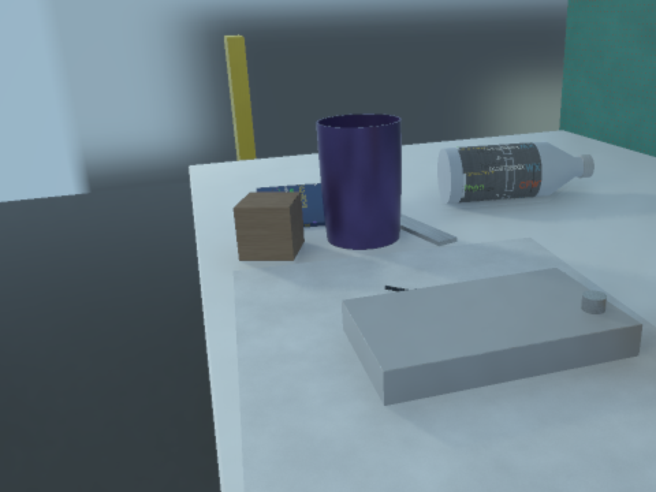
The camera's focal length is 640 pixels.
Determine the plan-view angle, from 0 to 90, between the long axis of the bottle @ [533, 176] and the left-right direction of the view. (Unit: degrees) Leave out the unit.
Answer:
4
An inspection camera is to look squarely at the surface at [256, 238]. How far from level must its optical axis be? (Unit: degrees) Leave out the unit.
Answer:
0
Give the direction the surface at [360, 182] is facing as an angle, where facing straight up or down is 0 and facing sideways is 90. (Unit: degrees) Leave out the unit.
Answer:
89
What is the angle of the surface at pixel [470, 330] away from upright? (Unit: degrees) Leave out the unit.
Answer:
90
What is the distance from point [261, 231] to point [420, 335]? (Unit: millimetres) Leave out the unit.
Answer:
258
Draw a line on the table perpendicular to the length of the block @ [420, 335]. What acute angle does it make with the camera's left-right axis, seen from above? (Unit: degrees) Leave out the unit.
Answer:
79
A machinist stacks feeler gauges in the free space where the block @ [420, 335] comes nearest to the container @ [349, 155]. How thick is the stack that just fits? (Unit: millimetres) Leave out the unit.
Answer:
163
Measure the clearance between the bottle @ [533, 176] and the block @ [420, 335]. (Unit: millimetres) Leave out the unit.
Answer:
259
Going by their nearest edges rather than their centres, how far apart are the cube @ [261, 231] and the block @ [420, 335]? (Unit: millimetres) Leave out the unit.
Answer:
161
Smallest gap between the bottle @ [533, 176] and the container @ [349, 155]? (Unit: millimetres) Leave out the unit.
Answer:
95
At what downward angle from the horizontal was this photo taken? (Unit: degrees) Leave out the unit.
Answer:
20
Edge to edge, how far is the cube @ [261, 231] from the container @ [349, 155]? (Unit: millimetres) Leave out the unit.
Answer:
22
